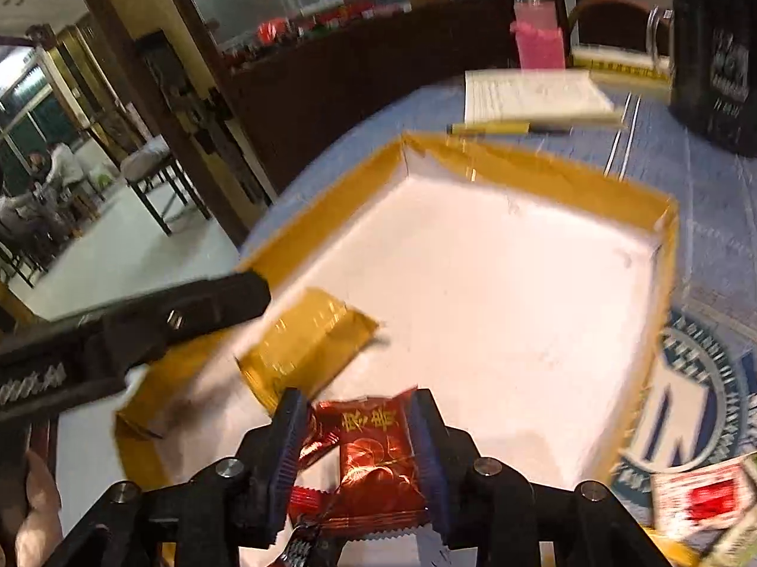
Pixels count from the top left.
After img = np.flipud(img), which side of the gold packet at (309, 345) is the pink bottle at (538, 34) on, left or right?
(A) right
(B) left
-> A
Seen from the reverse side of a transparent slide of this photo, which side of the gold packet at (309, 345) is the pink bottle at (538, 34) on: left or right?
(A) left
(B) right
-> A
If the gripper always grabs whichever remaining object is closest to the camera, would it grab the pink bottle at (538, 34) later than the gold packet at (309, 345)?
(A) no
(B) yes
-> B
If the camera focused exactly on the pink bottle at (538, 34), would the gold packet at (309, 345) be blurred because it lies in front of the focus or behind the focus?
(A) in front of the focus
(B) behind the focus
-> A
